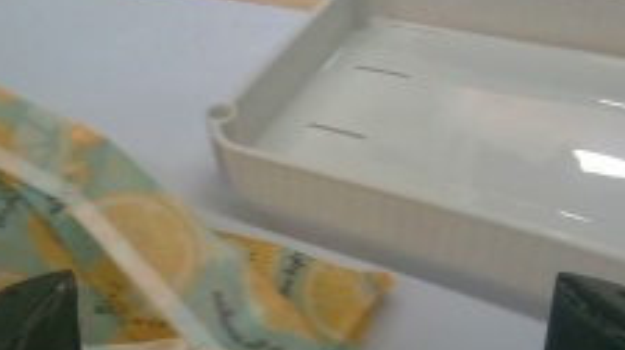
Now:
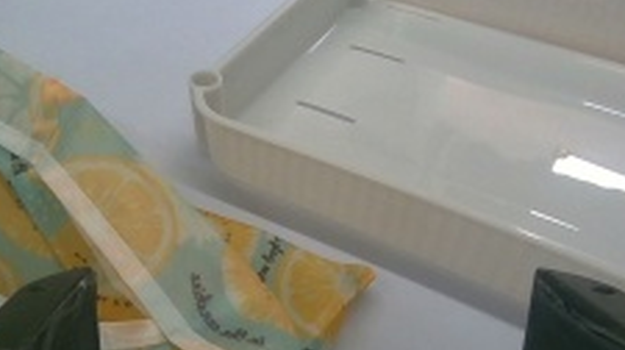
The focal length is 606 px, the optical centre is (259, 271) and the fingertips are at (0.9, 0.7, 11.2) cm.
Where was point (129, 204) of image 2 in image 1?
[153, 232]
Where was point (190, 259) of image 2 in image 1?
[212, 278]
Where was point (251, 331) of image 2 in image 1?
[271, 342]
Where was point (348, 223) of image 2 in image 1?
[367, 234]
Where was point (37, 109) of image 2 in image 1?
[66, 153]
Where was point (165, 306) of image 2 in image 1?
[192, 324]
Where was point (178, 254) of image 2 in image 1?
[201, 275]
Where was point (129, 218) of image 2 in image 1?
[154, 245]
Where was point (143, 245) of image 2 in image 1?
[168, 269]
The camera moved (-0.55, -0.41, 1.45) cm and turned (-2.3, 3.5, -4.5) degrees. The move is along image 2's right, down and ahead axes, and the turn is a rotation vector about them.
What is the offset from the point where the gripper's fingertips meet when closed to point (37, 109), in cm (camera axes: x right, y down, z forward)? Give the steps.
Match in image 1: (66, 153)
Lens distortion: small
With the camera's turn undone = (66, 153) rotated by (2.3, -3.5, 4.5) degrees = (34, 108)
Shift in x = 34 − 37 = -3 px, too small to triangulate
Estimated depth ≈ 21.2 cm
Right of the camera = (x − centre x) × depth / focal length = (37 − 259) × 21.2 / 606 = -7.8 cm
Down from the camera = (y − centre y) × depth / focal length = (109 − 271) × 21.2 / 606 = -5.7 cm
Offset = (right, down, depth) − fingertips = (-7.8, -5.7, 21.2) − (0.9, 0.7, 11.2) = (-8.7, -6.4, 10.0) cm
Between the fingers? no
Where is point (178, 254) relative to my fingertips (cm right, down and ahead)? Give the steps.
Match in image 1: (201, 275)
Lens distortion: small, but the parallax is too slight for a reliable depth
Estimated depth ≈ 18.8 cm
Right of the camera = (x − centre x) × depth / focal length = (178 − 259) × 18.8 / 606 = -2.5 cm
Down from the camera = (y − centre y) × depth / focal length = (254 − 271) × 18.8 / 606 = -0.5 cm
Offset = (right, down, depth) − fingertips = (-2.5, -0.5, 18.8) − (0.9, 0.7, 11.2) = (-3.4, -1.2, 7.6) cm
Between the fingers? no
